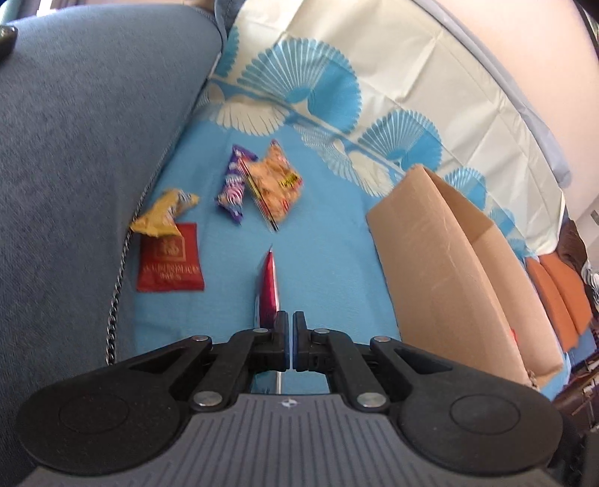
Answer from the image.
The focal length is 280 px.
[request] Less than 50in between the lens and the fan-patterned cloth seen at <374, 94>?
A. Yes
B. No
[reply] A.
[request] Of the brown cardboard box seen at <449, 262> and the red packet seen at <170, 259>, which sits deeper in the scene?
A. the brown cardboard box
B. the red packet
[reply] A.
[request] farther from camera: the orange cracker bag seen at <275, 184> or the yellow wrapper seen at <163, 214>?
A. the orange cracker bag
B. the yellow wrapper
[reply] A.
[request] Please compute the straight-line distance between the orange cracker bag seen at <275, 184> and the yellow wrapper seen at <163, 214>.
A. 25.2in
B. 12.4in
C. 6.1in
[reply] C.
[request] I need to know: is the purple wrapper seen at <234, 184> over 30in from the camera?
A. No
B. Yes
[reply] A.
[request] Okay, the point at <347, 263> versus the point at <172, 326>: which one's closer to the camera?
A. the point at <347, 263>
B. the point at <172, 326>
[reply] B.
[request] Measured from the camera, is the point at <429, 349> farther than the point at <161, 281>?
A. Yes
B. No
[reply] A.
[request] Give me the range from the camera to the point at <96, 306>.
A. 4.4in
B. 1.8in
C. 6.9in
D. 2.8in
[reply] A.
